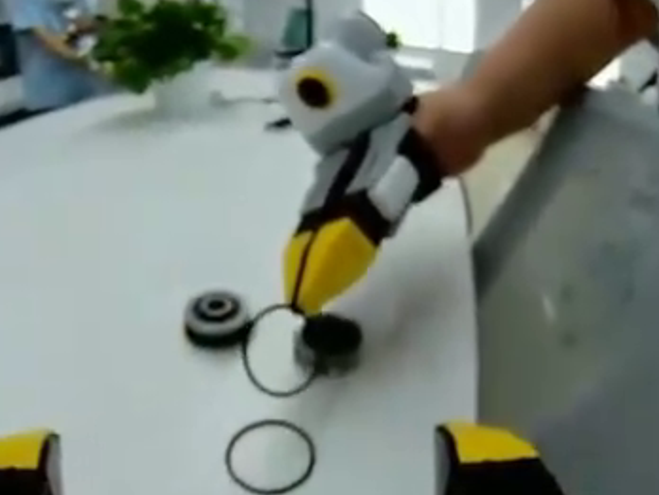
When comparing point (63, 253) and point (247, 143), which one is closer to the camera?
point (63, 253)

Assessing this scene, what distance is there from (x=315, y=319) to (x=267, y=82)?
4.354ft

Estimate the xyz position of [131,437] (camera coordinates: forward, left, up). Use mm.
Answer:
(172, 97, -99)

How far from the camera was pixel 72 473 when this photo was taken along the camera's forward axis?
0.474ft

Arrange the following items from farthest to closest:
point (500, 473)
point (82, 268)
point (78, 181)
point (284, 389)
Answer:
1. point (78, 181)
2. point (82, 268)
3. point (284, 389)
4. point (500, 473)

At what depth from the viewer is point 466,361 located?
24.8 centimetres

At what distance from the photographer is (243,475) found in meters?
0.166

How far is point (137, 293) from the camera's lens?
27.9 centimetres

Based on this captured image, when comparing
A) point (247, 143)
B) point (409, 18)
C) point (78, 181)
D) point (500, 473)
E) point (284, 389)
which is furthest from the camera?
point (409, 18)

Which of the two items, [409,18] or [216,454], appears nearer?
[216,454]

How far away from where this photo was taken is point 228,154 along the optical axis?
59.1 cm

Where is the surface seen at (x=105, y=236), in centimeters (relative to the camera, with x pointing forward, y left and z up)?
(35.0, 21.8, 1.1)

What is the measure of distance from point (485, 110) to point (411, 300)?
0.509 ft

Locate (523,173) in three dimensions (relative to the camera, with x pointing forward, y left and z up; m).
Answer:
(0.352, -0.190, 0.069)

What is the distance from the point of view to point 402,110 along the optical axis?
24.2 cm

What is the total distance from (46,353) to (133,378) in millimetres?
69

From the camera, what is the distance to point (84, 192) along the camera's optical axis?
44.3 cm

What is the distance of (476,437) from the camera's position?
10.0 cm

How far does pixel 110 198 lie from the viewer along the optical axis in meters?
0.430

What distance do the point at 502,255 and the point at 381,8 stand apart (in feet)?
15.804

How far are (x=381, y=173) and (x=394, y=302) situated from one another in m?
0.119

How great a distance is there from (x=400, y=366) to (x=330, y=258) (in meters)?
0.094

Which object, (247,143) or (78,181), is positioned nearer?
(78,181)
